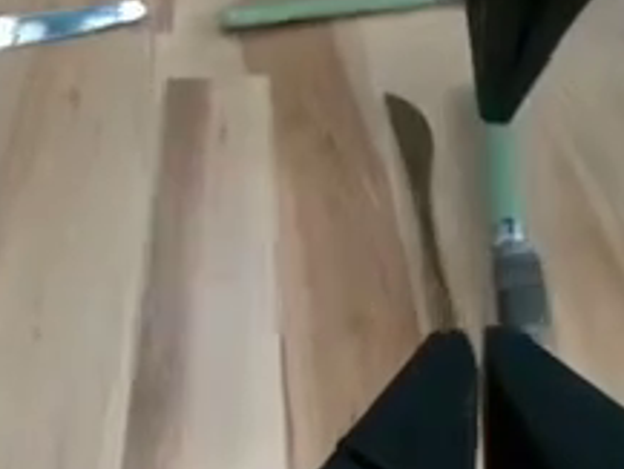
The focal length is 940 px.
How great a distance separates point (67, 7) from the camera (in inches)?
17.65

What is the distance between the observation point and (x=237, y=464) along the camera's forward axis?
258 mm

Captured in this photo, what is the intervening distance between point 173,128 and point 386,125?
8.5 cm

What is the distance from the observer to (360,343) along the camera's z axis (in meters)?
0.290

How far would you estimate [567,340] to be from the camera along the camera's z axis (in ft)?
0.948

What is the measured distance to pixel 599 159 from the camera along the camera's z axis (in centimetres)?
35.7

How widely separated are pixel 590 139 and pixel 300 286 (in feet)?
0.462

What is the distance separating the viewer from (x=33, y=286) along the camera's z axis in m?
0.311

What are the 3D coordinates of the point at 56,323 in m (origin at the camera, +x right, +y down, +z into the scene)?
(-0.079, 0.028, 0.299)

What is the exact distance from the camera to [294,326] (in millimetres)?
296

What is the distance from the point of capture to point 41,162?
14.14 inches

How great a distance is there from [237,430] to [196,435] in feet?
0.037

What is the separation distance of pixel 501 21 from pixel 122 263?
0.150 meters

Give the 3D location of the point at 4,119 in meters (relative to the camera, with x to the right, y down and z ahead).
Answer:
(-0.121, -0.046, 0.380)

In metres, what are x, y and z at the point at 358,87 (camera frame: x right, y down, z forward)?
(0.021, -0.063, 0.396)

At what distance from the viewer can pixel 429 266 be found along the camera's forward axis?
0.314 metres

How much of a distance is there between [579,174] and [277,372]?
147 mm
